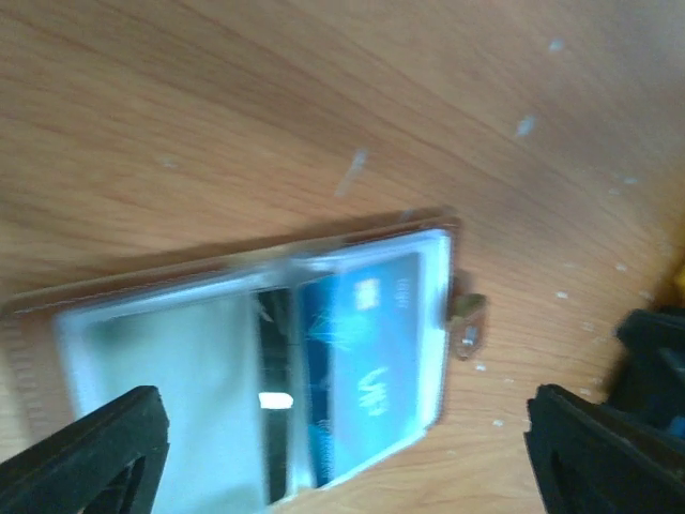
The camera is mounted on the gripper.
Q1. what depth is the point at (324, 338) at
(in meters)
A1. Close to 0.144 meters.

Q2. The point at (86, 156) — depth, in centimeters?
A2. Depth: 10.6 centimeters.

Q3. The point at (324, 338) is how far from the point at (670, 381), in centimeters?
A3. ~13.0 centimeters

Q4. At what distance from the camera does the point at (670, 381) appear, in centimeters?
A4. Around 15.4 centimeters.

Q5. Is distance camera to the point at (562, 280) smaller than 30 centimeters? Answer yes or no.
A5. Yes

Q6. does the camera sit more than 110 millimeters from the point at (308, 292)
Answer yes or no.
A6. Yes

